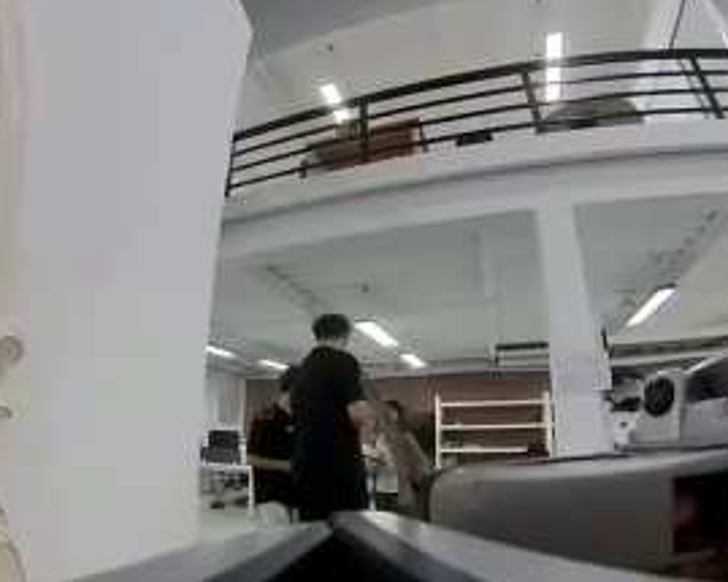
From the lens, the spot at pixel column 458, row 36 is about 108 inches away.
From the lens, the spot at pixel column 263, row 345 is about 156 inches away.
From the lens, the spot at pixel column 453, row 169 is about 97 inches away.
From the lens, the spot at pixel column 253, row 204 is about 111 inches away.
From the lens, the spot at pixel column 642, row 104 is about 98 inches away.
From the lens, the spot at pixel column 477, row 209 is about 97 inches away.
